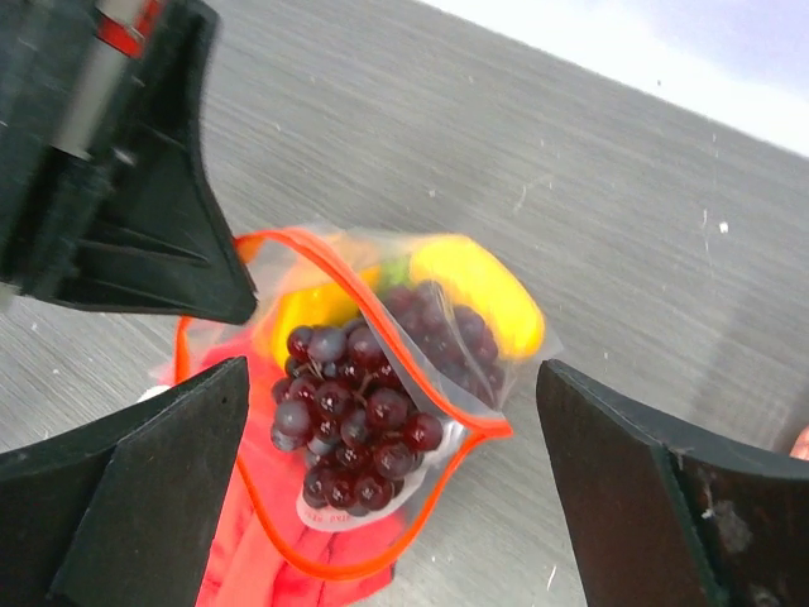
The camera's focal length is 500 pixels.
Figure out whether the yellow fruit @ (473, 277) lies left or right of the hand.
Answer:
The answer is right.
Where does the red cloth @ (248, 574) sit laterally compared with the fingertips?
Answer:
It's 9.0 centimetres to the left.
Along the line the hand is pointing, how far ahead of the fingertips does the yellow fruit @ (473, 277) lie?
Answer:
15.6 centimetres from the fingertips.
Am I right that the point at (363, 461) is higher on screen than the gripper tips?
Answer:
No.
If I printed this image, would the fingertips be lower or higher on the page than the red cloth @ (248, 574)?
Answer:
The fingertips are higher in the image.
